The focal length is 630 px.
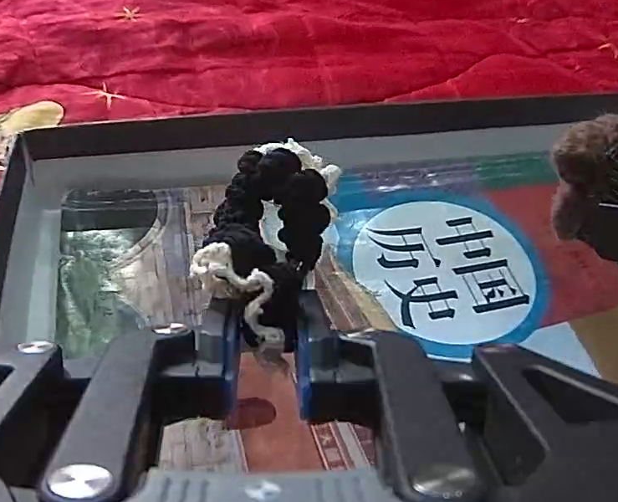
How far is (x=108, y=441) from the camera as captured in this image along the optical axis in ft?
0.236

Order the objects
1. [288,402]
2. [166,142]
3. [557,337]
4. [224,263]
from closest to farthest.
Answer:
[224,263]
[288,402]
[557,337]
[166,142]

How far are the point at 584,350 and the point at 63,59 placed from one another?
1.009 ft

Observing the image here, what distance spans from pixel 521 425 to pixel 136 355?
0.059m

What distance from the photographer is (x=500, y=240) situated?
0.246 meters

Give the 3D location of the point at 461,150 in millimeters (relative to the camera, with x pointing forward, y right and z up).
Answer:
(272, 69, 44)

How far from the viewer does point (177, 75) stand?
32.9cm

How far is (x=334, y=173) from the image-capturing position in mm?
170

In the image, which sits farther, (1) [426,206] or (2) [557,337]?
(1) [426,206]

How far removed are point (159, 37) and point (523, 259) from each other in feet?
0.799

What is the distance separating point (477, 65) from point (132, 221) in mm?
243

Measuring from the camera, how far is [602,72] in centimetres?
37.2

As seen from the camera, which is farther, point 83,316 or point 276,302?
point 83,316

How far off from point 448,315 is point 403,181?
0.071 meters

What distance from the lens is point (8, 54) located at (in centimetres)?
32.2

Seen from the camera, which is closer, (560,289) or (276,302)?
(276,302)

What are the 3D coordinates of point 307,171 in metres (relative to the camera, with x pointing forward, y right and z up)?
(0.165, 0.000, 0.021)

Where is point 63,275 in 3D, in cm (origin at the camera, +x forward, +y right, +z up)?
(21.1, -8.7, -1.1)

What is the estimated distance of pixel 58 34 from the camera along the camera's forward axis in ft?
1.127

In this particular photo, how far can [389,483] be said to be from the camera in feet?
0.221

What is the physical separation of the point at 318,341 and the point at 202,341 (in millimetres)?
22

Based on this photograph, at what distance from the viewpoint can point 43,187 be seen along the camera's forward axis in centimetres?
22.7

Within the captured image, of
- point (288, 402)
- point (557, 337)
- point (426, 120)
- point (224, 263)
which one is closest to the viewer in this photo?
point (224, 263)
